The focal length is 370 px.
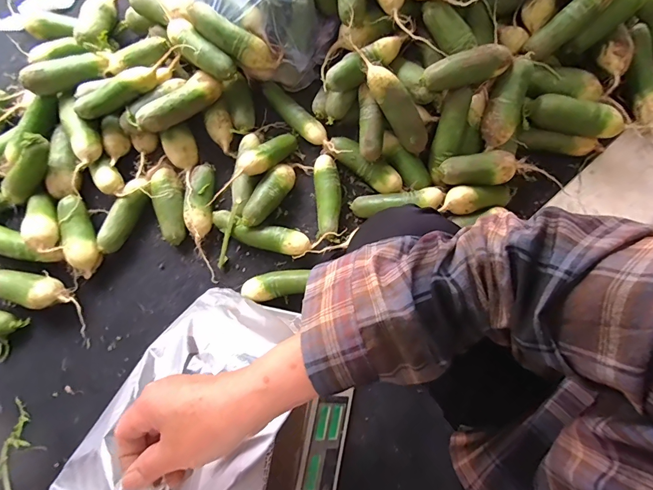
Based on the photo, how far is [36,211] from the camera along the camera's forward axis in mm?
752

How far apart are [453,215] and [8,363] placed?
0.95 meters

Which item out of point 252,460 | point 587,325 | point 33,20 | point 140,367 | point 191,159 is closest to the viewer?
point 587,325

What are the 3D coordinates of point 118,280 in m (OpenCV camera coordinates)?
(-0.440, 0.075, 0.795)

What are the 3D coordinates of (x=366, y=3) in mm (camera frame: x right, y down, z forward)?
(76, -456, 700)

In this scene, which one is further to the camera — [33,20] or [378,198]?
[33,20]

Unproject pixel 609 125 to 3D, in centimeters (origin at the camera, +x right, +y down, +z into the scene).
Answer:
(52.9, -22.4, 68.7)

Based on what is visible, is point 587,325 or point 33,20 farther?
point 33,20

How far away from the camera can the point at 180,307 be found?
78.3cm

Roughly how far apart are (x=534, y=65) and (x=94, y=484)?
0.87m

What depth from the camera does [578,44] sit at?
0.74 metres

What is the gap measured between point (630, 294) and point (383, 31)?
707 mm

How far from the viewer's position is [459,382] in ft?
1.26

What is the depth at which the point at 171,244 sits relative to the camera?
0.79 metres

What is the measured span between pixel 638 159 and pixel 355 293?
34.03 inches

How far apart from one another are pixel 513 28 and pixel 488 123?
21.4 cm

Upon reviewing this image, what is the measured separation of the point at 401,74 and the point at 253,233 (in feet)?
1.41

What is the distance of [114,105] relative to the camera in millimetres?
770

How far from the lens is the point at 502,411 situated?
14.72 inches

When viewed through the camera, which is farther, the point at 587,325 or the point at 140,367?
the point at 140,367

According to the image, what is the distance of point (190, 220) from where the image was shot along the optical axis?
0.76m

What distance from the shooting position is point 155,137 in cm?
82.4

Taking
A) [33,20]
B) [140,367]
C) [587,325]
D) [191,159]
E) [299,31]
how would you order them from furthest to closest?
[33,20] > [191,159] > [299,31] > [140,367] > [587,325]
